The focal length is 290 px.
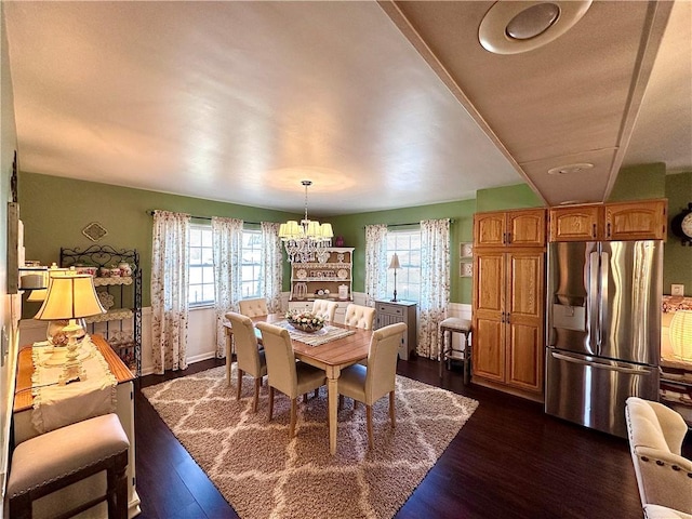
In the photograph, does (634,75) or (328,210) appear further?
(328,210)

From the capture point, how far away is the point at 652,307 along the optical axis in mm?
2547

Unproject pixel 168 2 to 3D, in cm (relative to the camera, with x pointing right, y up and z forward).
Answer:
(-62, 90, 103)

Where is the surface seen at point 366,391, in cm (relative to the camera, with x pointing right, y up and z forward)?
(17, -115, 255)

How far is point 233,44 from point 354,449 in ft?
9.39

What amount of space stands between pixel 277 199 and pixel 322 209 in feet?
3.92

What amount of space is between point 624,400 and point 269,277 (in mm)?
4885

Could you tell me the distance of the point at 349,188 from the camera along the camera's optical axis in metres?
3.81

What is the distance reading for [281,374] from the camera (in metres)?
2.72

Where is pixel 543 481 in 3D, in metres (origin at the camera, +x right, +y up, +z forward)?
(1.44, -1.63, 2.15)

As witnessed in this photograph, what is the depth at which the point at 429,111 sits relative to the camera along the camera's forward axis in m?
1.77

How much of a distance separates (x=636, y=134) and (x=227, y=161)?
10.8ft

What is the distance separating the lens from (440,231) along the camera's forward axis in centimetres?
475

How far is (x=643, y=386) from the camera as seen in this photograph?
257cm

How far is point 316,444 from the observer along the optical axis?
2543 millimetres

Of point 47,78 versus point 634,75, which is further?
point 47,78

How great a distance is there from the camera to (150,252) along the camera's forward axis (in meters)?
4.09

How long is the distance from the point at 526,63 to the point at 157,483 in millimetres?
3171

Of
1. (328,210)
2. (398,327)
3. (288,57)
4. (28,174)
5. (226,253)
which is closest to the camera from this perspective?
(288,57)

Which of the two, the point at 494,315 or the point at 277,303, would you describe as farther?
the point at 277,303

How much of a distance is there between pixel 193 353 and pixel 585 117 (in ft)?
16.8

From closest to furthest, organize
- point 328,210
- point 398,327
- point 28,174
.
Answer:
point 398,327 < point 28,174 < point 328,210

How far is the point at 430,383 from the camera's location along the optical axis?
3.83m
